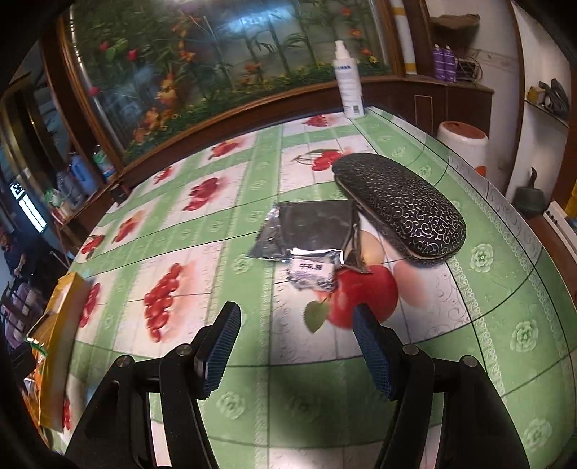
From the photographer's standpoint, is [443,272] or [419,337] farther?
[443,272]

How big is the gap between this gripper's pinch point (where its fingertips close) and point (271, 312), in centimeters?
4.2

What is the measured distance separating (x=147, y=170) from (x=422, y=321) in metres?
1.52

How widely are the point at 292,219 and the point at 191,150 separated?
3.915ft

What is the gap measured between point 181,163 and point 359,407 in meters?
0.61

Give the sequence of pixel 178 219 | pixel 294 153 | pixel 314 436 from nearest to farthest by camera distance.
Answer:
pixel 314 436 < pixel 178 219 < pixel 294 153

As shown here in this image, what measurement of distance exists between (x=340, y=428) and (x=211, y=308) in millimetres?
141

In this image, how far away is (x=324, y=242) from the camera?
0.17 m

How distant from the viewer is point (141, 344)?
6.65 inches

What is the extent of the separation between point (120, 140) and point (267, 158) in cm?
140.7

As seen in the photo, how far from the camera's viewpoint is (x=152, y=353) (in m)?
0.16

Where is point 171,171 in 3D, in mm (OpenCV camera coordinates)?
(-318, -200, 488)

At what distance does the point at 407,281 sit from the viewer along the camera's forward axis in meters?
0.15

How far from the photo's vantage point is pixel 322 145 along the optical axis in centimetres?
33.1

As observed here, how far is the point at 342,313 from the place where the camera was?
0.15 meters

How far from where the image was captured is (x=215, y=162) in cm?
41.5

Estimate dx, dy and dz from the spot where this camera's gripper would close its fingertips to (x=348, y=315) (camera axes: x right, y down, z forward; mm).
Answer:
(37, 10, 17)

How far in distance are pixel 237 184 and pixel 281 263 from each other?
7.17 inches

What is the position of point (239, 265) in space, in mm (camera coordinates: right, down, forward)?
(-52, 16, 206)

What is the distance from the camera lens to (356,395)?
10.8cm

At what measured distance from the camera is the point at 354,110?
0.37m

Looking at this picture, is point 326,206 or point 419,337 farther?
point 326,206

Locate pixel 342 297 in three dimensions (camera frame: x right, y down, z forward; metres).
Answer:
(0.035, 0.036, 0.156)

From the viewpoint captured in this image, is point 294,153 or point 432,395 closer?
point 432,395

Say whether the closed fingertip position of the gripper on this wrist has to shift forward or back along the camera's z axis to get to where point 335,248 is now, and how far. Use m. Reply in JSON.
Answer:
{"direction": "forward", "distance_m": 0.031}

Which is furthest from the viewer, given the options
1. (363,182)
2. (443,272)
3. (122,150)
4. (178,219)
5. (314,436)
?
(122,150)

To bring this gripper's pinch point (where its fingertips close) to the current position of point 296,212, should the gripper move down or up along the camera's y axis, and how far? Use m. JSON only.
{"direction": "up", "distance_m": 0.068}
